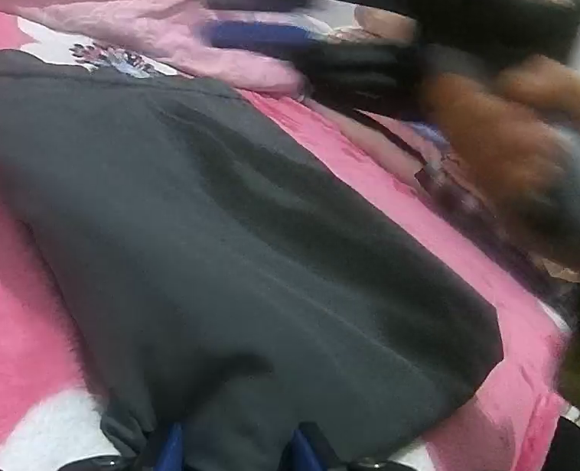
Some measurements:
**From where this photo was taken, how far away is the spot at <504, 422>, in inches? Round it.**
12 inches

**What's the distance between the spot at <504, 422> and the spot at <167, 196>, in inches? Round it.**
9 inches

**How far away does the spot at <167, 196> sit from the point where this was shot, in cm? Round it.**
21 centimetres

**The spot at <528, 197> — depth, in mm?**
214 millimetres

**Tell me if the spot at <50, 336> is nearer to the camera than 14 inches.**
Yes

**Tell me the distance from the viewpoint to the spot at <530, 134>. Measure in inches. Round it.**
9 inches

